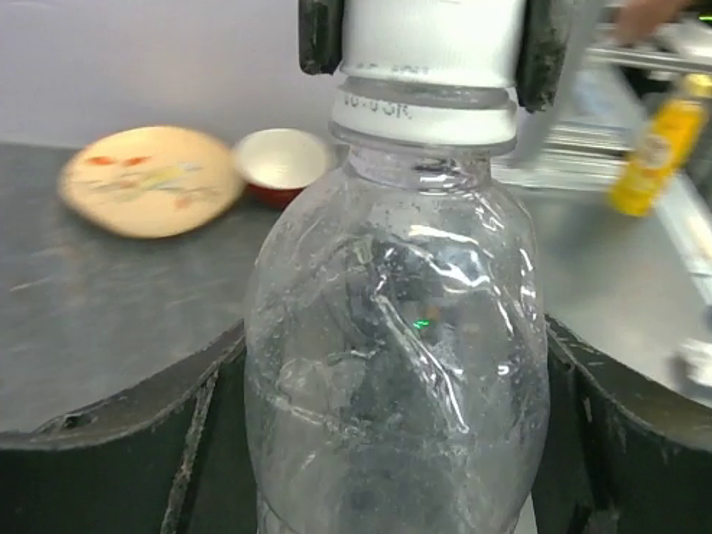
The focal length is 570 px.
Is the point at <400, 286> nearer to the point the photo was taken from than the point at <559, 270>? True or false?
True

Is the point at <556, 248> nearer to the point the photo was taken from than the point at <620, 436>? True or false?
False

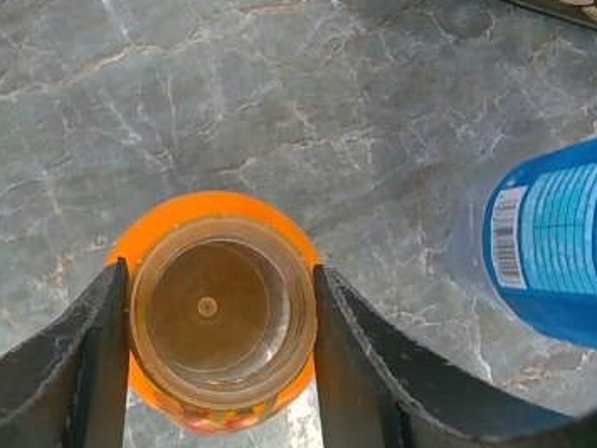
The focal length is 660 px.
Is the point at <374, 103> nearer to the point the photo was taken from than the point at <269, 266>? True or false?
False

